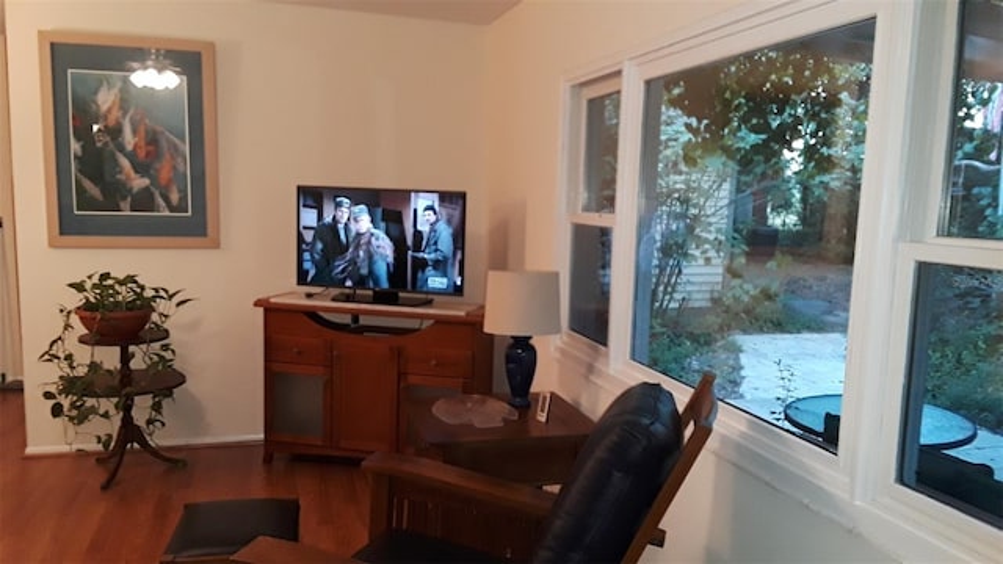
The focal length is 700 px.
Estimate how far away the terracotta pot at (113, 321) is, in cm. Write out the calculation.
Endpoints: (75, 314), (151, 315)
Physical size ≈ 35.4 cm
Size in pixels = sqrt((151 - 75)^2 + (315 - 314)^2) = 76 px
Distance from the camera = focal length * physical size / size in pixels = 700 * 35.4 / 76 = 326.1 cm
